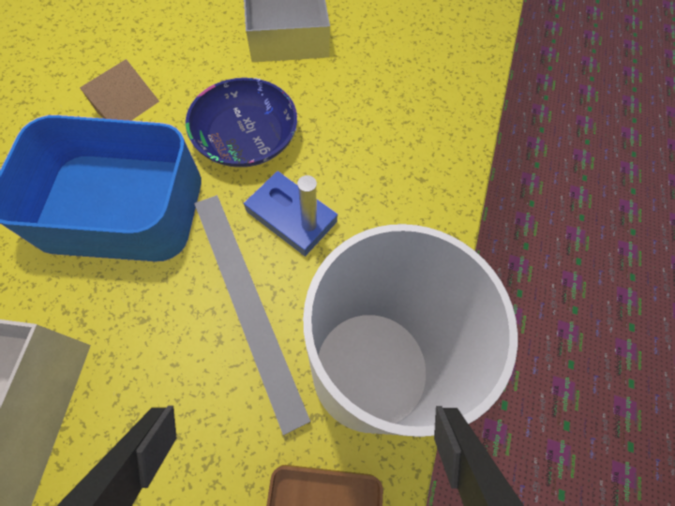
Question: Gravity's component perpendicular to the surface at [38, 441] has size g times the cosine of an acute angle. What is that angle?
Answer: 90°

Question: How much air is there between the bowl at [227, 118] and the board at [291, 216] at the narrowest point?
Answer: 13 millimeters

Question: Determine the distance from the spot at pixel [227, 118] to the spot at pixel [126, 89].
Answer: 113 millimeters

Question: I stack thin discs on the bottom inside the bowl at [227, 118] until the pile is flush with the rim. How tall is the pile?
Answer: 22 millimeters

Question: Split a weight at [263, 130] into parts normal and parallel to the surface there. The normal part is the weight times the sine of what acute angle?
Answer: 90°

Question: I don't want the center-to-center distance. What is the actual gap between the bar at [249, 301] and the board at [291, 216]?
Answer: 20 millimeters

